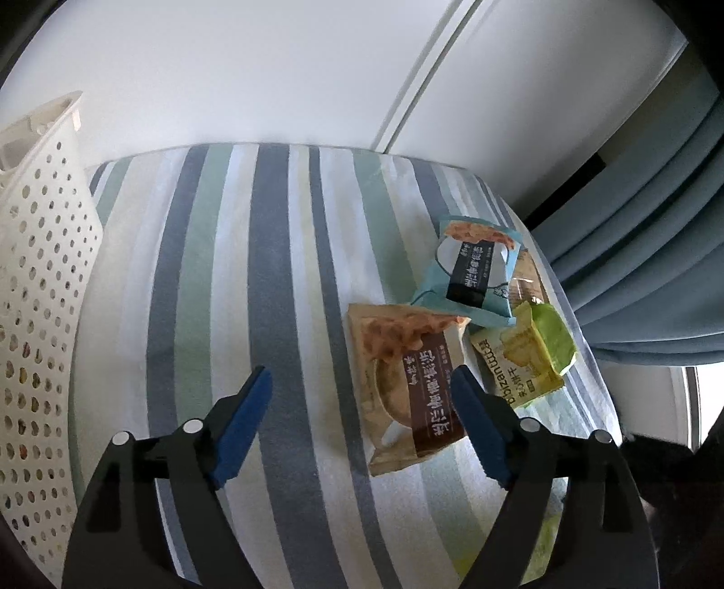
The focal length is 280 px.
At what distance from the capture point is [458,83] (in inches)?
8.41

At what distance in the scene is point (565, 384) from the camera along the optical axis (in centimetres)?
23.0

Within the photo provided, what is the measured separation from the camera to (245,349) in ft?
0.505

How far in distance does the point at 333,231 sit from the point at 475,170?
277 mm

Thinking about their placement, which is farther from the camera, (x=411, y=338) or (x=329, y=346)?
(x=329, y=346)

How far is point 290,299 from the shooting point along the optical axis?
0.587 ft

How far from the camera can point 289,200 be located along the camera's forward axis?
0.214m

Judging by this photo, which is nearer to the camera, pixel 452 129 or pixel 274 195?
pixel 274 195

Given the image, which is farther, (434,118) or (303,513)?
(434,118)

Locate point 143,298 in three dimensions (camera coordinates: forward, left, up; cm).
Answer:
(13.8, 13.6, -0.1)

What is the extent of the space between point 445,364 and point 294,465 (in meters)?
0.101

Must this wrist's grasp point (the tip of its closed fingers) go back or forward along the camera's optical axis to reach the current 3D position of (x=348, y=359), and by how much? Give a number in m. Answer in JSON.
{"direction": "forward", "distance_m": 0.045}

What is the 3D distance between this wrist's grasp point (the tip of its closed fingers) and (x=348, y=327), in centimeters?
5.7

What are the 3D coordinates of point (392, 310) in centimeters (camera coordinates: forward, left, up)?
(17.1, -2.0, -0.8)

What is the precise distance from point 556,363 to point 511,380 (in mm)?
49

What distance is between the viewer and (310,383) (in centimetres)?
16.0

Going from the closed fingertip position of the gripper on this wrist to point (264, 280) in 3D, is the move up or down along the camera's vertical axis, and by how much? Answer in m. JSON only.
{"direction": "up", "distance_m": 0.046}

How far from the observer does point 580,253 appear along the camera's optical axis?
37.2cm

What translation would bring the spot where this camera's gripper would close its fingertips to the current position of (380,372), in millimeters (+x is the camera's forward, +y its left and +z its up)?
(25, -12, -8)

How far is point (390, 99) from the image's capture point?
0.731ft

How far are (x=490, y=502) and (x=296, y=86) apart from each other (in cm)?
37.3

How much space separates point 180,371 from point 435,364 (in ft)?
0.472

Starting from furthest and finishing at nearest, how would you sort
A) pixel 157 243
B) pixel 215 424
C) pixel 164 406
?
pixel 157 243
pixel 164 406
pixel 215 424

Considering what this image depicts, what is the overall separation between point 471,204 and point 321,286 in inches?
9.10

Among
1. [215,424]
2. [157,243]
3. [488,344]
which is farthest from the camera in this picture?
[488,344]

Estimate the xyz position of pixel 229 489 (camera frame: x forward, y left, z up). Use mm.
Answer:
(114, 71, -105)

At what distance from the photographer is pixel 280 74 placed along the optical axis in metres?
0.167
